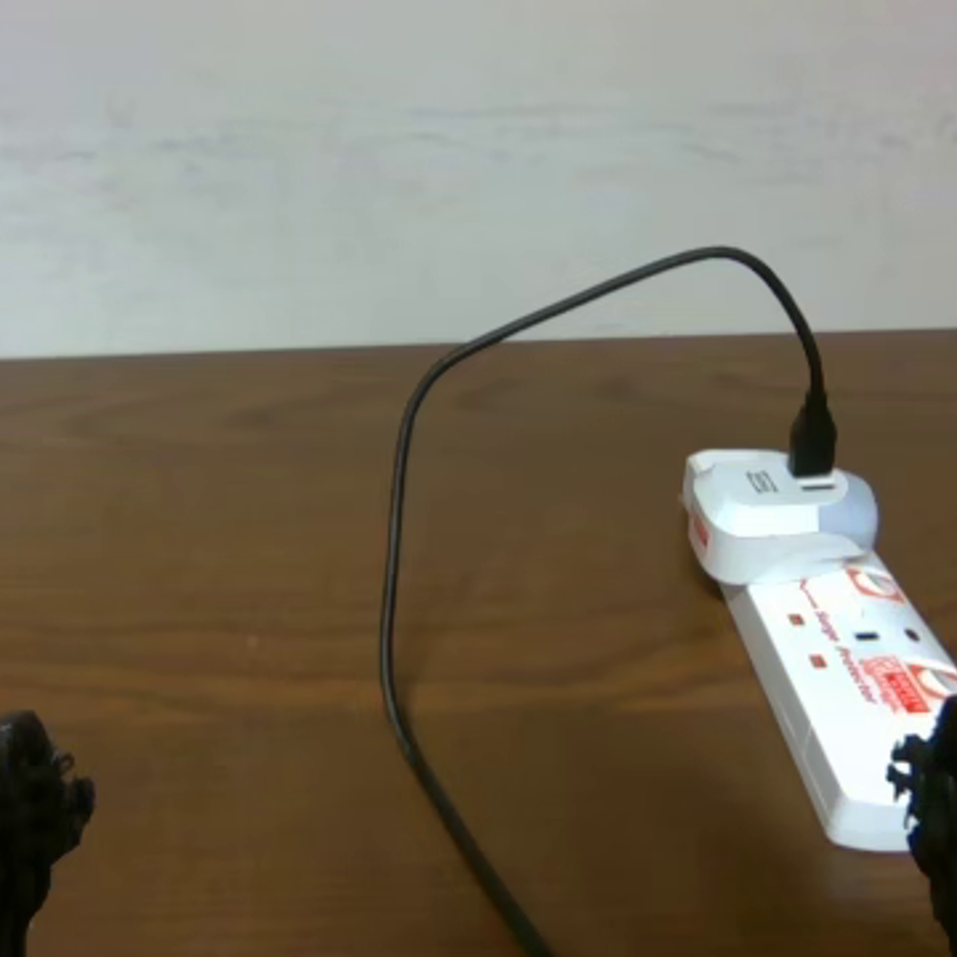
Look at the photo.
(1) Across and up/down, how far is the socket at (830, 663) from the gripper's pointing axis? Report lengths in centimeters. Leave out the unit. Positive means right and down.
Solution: (12.5, 11.5)
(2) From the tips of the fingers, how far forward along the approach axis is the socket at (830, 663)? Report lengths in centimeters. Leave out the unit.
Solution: 17.7
